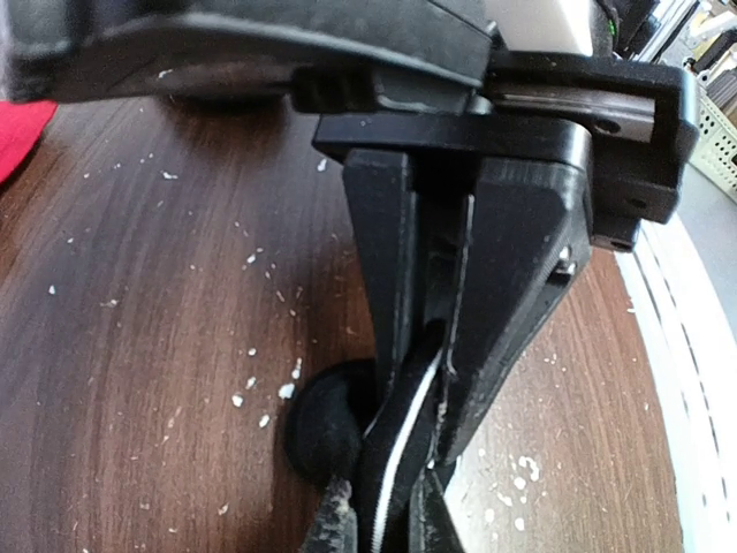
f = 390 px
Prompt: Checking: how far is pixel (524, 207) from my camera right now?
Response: Roughly 6.7 cm.

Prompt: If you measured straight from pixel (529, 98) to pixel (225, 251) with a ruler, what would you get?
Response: Roughly 10.9 cm.

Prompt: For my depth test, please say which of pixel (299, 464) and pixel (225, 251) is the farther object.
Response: Pixel (225, 251).

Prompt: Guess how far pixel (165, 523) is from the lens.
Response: Roughly 8.2 cm.

